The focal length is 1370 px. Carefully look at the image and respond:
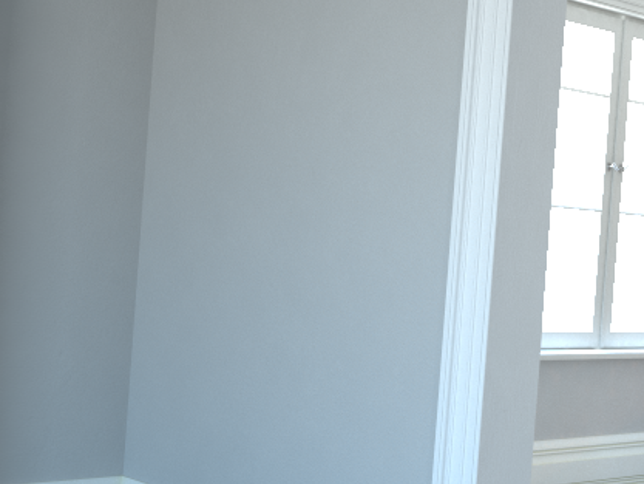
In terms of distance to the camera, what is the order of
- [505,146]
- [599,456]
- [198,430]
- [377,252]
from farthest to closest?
[599,456] → [198,430] → [377,252] → [505,146]

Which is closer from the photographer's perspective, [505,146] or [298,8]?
[505,146]

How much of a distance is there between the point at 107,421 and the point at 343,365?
115 centimetres

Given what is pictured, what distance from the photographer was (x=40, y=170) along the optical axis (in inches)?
180

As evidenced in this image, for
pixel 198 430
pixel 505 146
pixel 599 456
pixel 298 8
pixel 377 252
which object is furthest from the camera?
pixel 599 456

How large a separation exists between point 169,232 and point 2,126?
666 mm

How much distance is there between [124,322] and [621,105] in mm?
3031

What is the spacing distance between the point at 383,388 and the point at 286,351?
1.45ft

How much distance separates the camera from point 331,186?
4.11 meters

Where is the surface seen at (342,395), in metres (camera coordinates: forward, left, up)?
(4.04, -0.06, -0.45)

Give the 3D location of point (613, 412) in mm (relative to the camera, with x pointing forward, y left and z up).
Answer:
(6783, -1453, -845)

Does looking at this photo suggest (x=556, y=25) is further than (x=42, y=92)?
No

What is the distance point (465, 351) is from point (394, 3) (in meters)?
1.04

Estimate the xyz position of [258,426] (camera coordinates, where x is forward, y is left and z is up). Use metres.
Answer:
(4.32, 0.20, -0.58)

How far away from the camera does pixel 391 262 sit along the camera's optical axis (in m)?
3.91

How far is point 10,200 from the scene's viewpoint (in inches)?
178

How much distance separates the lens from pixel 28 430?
15.1 ft

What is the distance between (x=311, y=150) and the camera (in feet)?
13.7

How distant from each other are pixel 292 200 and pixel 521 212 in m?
0.85

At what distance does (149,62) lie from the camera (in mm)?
4835

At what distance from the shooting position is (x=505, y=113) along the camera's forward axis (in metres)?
3.60

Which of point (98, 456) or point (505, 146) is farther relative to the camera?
point (98, 456)

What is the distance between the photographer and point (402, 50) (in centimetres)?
391
